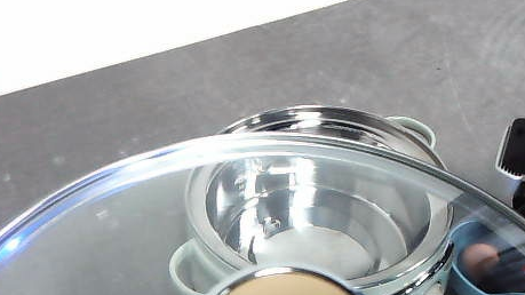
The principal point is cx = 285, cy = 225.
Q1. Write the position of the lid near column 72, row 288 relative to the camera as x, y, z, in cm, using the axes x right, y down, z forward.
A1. -21.1, 6.2, 51.7

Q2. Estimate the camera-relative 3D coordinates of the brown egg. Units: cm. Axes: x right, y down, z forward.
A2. 18.2, 3.1, 48.9

